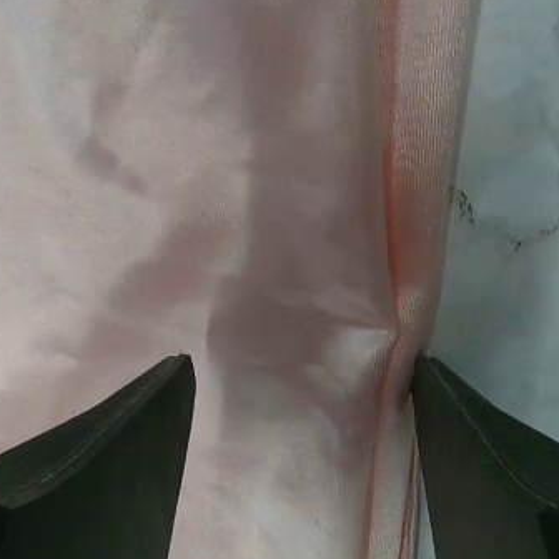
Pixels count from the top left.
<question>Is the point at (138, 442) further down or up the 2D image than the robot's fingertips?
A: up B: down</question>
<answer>B: down</answer>
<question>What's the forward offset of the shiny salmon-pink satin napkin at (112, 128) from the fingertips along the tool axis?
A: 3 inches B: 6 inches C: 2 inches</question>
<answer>C: 2 inches</answer>
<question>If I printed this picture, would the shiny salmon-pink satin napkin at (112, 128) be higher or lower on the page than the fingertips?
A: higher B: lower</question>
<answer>A: higher</answer>
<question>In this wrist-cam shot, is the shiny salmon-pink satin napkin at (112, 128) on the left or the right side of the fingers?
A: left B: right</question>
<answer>A: left</answer>
